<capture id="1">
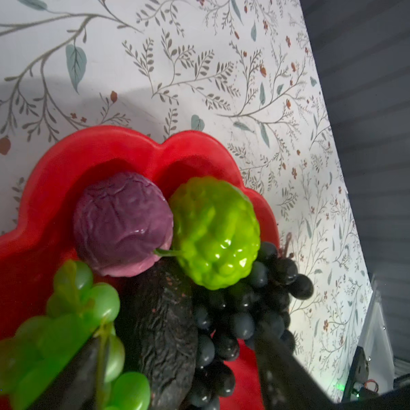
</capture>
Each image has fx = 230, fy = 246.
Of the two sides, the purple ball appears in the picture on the left.
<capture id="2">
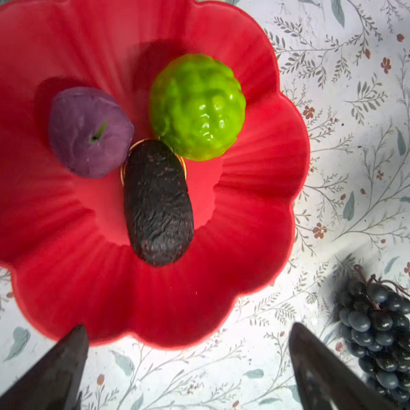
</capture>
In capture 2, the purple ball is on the left.
